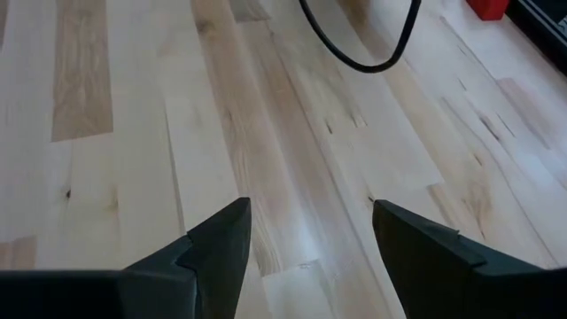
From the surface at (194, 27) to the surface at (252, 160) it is 17.5 cm.
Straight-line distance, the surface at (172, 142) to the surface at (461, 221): 24.8 cm.
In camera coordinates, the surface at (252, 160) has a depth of 24.1 cm.
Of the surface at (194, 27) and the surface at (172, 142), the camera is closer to the surface at (172, 142).
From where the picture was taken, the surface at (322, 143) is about 25.7 cm away.
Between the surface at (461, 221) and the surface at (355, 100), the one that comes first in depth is the surface at (461, 221).
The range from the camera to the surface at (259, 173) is 23.7 cm.
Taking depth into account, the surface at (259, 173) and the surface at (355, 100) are 12.4 cm apart.
